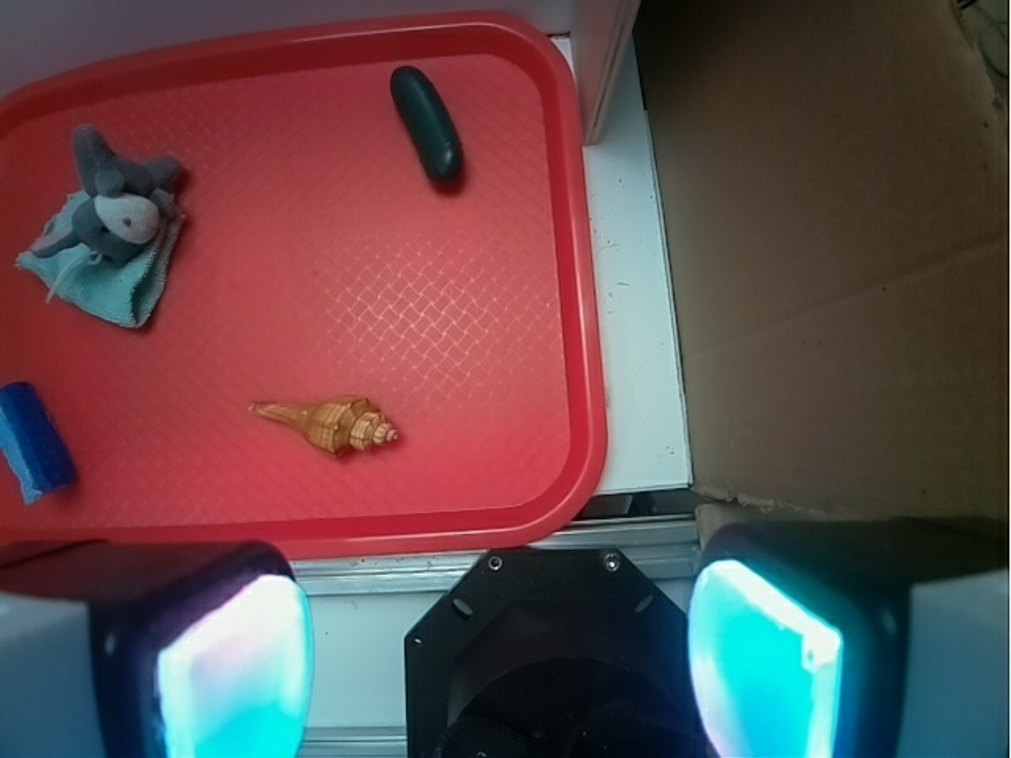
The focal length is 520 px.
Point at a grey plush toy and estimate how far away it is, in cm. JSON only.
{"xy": [131, 193], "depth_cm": 31.5}
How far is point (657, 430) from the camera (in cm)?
32.7
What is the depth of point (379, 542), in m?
0.311
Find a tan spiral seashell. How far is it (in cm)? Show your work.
Position in the image: (342, 425)
Opposite edges: (321, 403), (324, 449)
Size in the image = √((324 - 321)² + (449 - 403)²) = 46 px
Physical size ≈ 2.8 cm
Depth = focal length × physical size / size in the image = 520 × 2.8 / 46 = 31.7 cm
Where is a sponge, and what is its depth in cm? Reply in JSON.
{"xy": [33, 449], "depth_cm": 31.2}
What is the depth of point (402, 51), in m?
0.344
